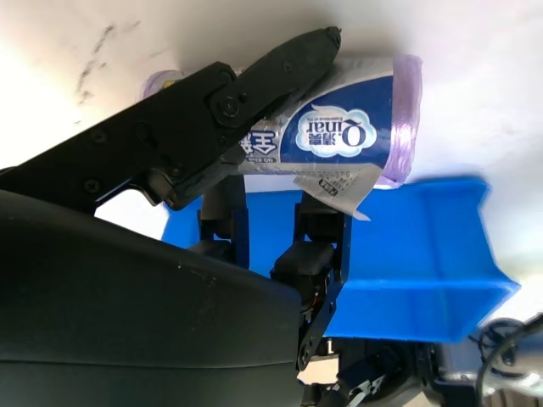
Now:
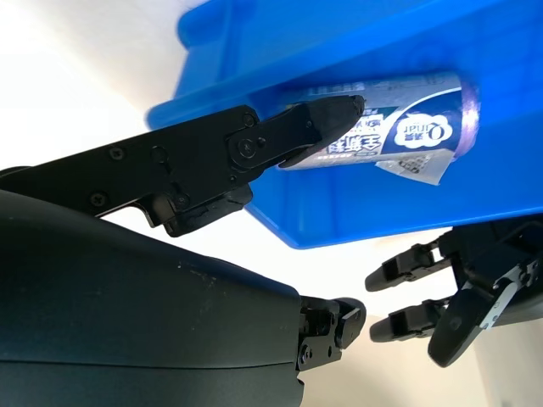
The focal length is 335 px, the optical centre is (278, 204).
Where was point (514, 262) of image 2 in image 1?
[366, 377]
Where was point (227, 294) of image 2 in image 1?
on the gripper
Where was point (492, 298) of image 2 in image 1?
[347, 401]
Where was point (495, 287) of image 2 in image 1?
[350, 393]
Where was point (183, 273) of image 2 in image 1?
on the gripper
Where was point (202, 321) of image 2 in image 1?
on the gripper
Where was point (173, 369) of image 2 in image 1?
on the gripper
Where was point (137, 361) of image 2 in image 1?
on the gripper
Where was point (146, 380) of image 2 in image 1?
on the gripper
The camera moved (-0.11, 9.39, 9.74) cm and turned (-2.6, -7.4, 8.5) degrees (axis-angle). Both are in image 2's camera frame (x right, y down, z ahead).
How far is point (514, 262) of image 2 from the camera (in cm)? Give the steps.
Same point in image 1: (366, 377)
Lens distortion: small
Without the rotation = (366, 377) rotated by (2.6, 7.4, -8.5) degrees = (436, 348)
Parallax in y = 348 - 262 = 86 px
Pixels from centre = 348 - 204 = 144 px
Depth = (focal length · move down - pixels from centre · move ahead) / parallax = (335 · 9.39 - 144 · 9.74) / 86 = (3145.65 - 1402.56) / 86 = 1743.09 / 86 = 20.3 cm
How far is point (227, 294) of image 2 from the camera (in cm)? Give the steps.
Same point in image 1: it moves with the camera, so can't triangulate
Estimated depth ≈ 7.1 cm
